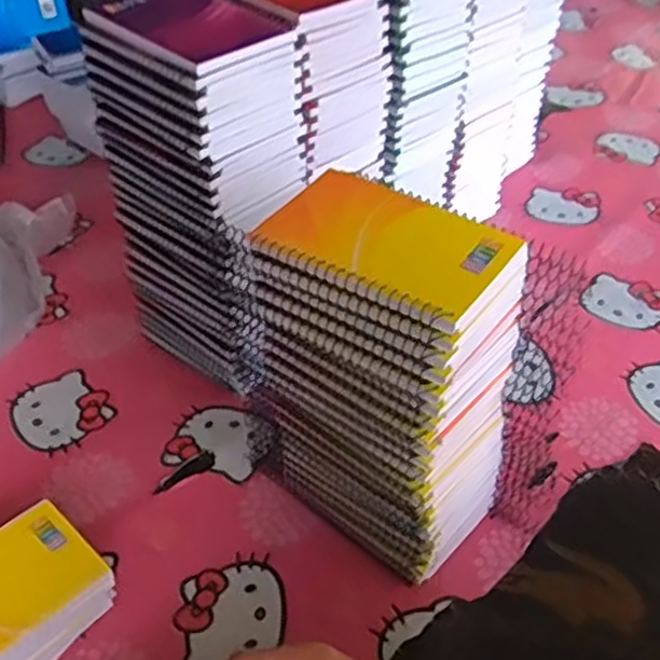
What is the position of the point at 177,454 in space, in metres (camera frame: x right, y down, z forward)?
(-0.120, 0.099, 0.621)

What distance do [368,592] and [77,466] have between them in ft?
0.828

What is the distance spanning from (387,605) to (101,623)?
0.189m

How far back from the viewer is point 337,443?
494 mm

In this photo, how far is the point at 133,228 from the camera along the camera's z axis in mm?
640

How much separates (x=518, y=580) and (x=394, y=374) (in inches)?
8.49

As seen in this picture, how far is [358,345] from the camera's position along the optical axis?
418 mm

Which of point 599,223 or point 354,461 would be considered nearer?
point 354,461

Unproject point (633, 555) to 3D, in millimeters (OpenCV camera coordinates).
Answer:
(219, 163, 540)

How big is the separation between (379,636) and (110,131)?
0.402 m

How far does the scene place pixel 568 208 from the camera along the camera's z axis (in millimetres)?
864

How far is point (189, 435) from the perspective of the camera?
0.639 meters

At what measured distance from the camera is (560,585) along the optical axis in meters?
0.528

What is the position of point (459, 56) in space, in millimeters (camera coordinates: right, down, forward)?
(113, -236, 675)

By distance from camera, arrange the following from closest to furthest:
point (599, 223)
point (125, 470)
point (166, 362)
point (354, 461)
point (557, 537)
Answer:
point (354, 461), point (557, 537), point (125, 470), point (166, 362), point (599, 223)

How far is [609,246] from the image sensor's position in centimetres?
81.0

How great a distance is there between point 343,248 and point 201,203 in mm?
174

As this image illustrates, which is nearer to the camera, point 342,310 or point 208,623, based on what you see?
point 342,310

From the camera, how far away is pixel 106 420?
655 millimetres

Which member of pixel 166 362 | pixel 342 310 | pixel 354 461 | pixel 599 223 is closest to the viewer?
pixel 342 310

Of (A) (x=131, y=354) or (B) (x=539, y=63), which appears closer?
(A) (x=131, y=354)

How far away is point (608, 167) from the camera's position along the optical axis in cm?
93.0

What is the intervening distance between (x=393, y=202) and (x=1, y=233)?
0.470 meters
